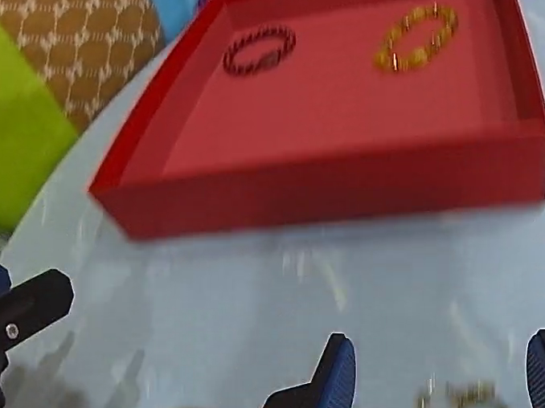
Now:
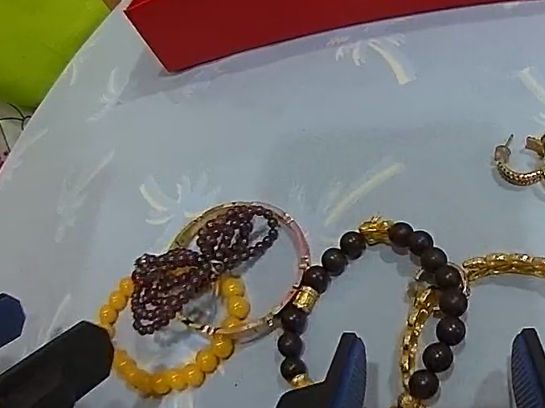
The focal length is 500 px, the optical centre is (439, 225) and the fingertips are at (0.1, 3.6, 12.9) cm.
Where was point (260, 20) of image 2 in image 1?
[213, 213]
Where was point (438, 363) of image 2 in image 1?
out of view
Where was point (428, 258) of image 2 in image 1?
out of view
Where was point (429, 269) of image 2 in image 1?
out of view
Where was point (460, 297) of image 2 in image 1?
out of view
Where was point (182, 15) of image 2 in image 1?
[140, 200]
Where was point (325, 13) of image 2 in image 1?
[273, 218]
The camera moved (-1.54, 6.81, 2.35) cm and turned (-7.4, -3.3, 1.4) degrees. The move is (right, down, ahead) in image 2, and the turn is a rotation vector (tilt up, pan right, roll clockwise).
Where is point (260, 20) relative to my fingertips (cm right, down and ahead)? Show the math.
Match in image 1: (213, 213)
Lens distortion: too large to triangulate
Estimated depth ≈ 21.8 cm
Right of the camera ≈ -8.8 cm
Down from the camera ≈ -10.0 cm
Offset = (right, down, depth) - fingertips = (-8.8, -10.0, 21.8) - (0.1, 3.6, 12.9) = (-8.9, -13.6, 8.9) cm
Would the fingertips close on that exact spot? no
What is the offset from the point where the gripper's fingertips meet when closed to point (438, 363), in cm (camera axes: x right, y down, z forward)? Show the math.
Match in image 1: out of view, so can't triangulate
Estimated depth ≈ 13.3 cm
Right of the camera = (x - centre x) × depth / focal length = (438 - 439) × 13.3 / 500 = 0.0 cm
Down from the camera = (y - centre y) × depth / focal length = (363 - 225) × 13.3 / 500 = 3.7 cm
Offset = (right, down, depth) - fingertips = (0.0, 3.7, 13.3) - (0.1, 3.6, 12.9) = (-0.1, 0.1, 0.4) cm
Would the fingertips close on that exact spot? yes
